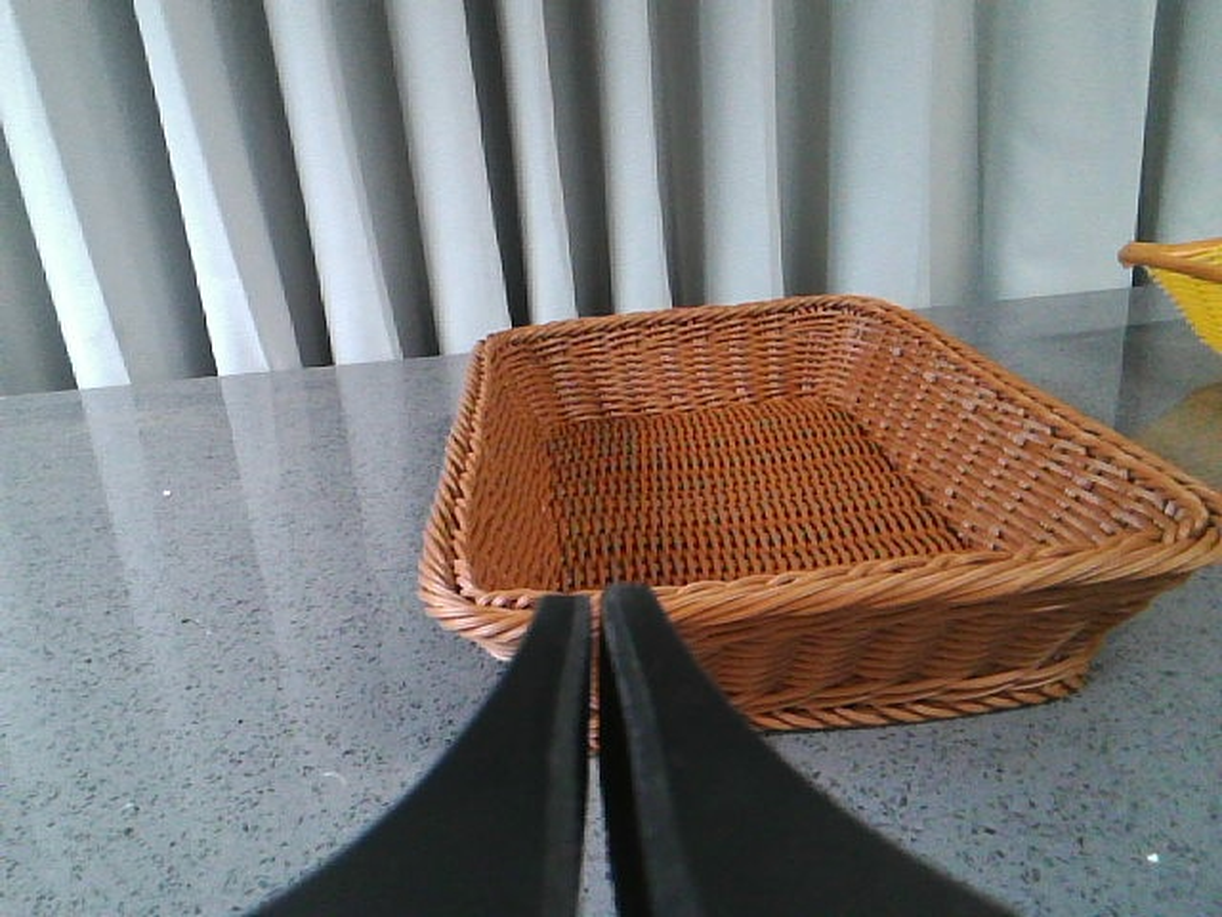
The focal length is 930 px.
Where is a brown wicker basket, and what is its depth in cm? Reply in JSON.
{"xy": [1125, 514], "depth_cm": 30.8}
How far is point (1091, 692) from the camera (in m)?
0.30
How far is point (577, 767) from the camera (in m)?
0.08
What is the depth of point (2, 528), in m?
0.50
